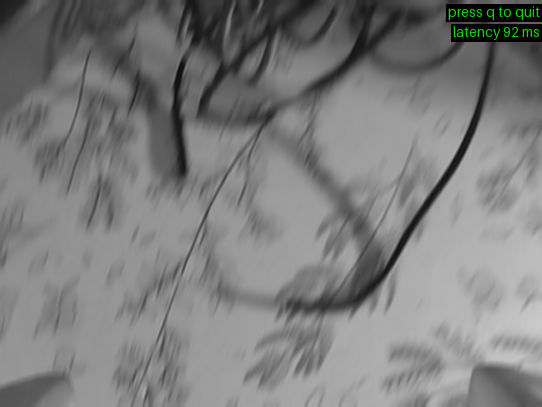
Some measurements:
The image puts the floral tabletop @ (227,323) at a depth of seven inches.
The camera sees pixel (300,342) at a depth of seven inches.
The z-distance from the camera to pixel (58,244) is seven inches.
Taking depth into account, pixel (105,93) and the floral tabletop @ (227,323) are three inches apart.
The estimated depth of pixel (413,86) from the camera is nine inches.
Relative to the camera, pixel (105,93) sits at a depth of eight inches.
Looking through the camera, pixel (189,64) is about eight inches away.
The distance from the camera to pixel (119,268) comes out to seven inches.
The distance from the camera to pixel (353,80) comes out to nine inches.
